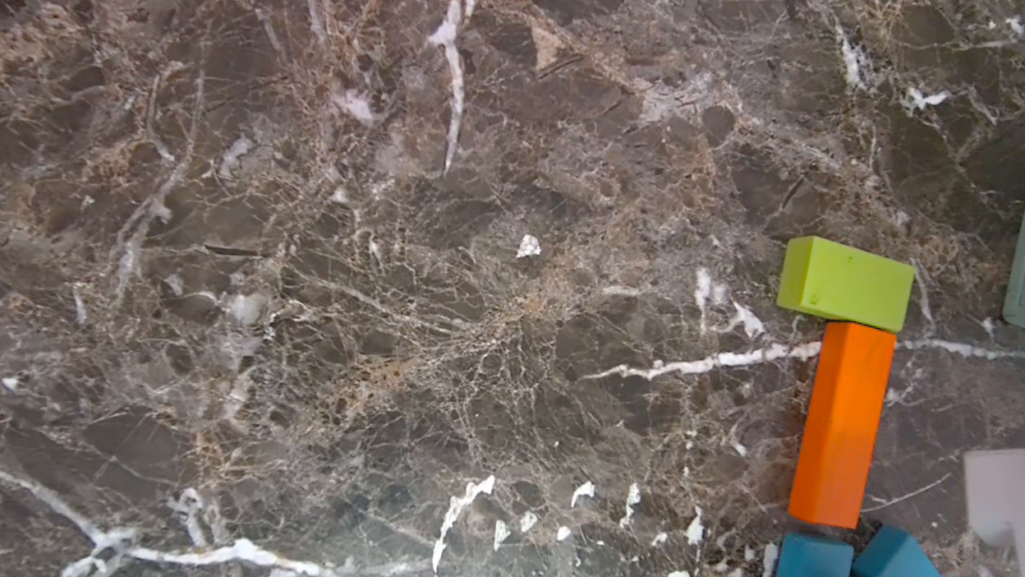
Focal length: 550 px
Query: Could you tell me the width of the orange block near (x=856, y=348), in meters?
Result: Looks like 0.033 m.
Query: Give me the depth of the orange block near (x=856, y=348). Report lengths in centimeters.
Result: 25.6 cm.
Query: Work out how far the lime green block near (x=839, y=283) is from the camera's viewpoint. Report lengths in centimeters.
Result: It's roughly 25.1 cm from the lens.
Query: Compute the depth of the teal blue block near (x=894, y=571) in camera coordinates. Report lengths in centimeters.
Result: The depth is 27.0 cm.
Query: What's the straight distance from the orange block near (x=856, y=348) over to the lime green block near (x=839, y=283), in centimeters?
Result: I get 3.0 cm.
